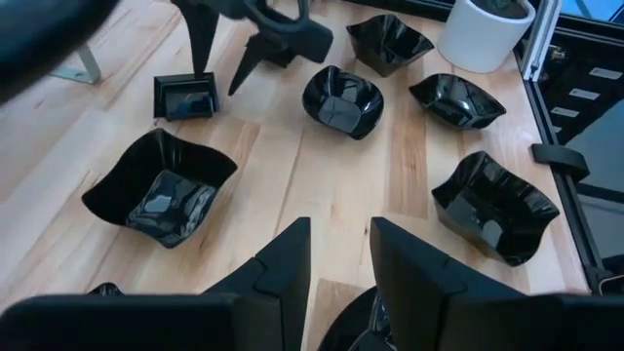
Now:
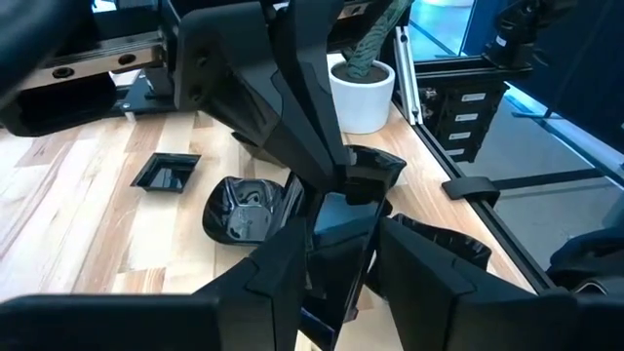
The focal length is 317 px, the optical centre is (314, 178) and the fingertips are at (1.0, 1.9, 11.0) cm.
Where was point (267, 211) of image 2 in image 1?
[357, 107]
